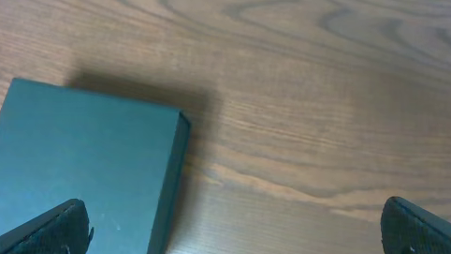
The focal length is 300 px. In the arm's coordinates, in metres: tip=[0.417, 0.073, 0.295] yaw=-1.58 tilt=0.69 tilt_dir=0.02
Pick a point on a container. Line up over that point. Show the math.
Container: pixel (74, 173)
Where the gripper would land: (237, 201)
Gap right in the image: about -0.170 m
Gap up in the image: about 0.027 m
Image right, in the arm's axes = (cos(yaw), sin(yaw)) = (cos(-1.58), sin(-1.58)) = (-0.009, -1.000)
Image up, in the arm's axes = (-sin(yaw), cos(yaw)) = (1.000, -0.009)
Move = gap right * image right + gap up * image up = -0.170 * (-0.009, -1.000) + 0.027 * (1.000, -0.009) = (0.029, 0.170) m
Target = tip + move = (0.417, 0.073) + (0.029, 0.170) = (0.446, 0.243) m
Length of the move = sqrt(0.029^2 + 0.170^2) = 0.172 m
Already lined up (within 0.02 m)? 0.172 >= 0.02, so no
